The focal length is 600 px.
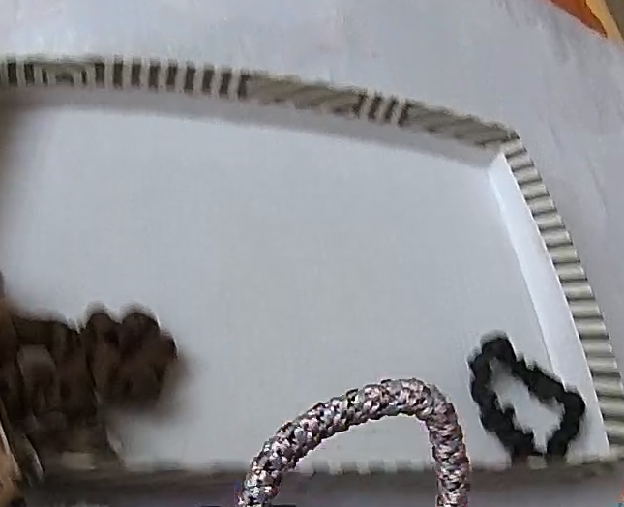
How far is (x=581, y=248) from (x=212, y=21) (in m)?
0.295

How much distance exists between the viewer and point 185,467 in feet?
0.606

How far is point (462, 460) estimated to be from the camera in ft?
0.401

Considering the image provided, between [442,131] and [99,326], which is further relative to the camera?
[442,131]

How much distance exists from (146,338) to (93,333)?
0.90 inches

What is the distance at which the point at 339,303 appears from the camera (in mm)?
290

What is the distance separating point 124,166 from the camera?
0.306 meters

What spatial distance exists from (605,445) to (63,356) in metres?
0.258

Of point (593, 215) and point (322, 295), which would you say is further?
point (593, 215)

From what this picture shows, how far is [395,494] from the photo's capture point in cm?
23.7

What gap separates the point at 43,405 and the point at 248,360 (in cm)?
9.7

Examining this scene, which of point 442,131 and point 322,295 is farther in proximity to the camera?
point 442,131

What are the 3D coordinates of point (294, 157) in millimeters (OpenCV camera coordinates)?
(-9, -57, 347)

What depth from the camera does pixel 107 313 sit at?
0.229m

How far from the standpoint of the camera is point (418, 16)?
1.443 ft

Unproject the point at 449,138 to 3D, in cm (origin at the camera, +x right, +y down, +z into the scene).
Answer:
(9.1, -7.8, 38.4)

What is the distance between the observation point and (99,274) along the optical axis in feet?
0.854

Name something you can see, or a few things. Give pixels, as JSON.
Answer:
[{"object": "black bracelet", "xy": [526, 400]}, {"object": "brown bead bracelet", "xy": [96, 361]}, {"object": "pink-grey braided ring bracelet", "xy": [405, 438]}]
